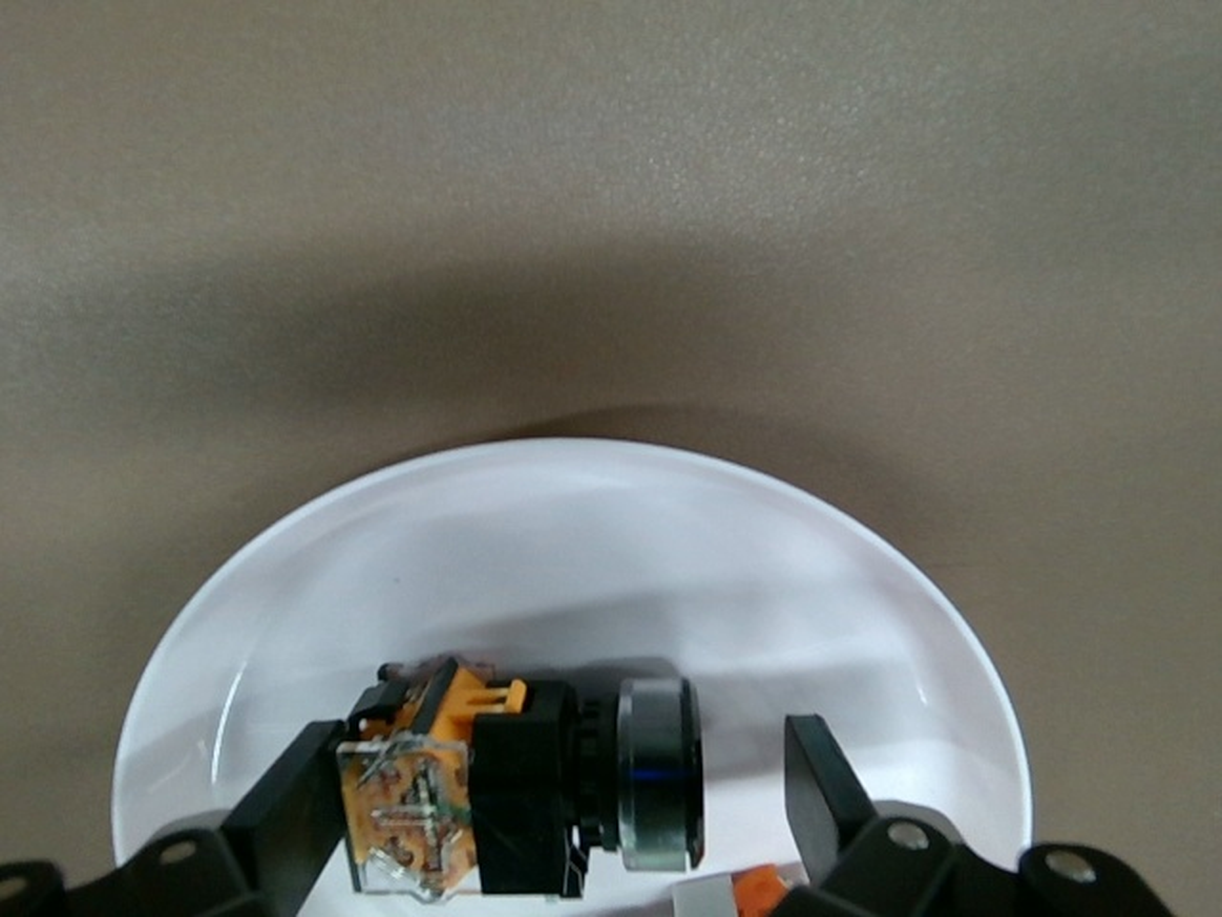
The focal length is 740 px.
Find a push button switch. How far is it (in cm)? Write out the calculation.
Pixel: (518, 805)
Endpoints: (341, 781), (702, 771)
Size in the image = √((702 - 341)² + (781 - 771)²) = 361 px
Physical size ≈ 6.6 cm
Distance = focal length · physical size / size in the image = 740 · 6.6 / 361 = 13.5 cm
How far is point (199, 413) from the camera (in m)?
0.143
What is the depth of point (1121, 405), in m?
0.146
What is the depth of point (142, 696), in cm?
13.8
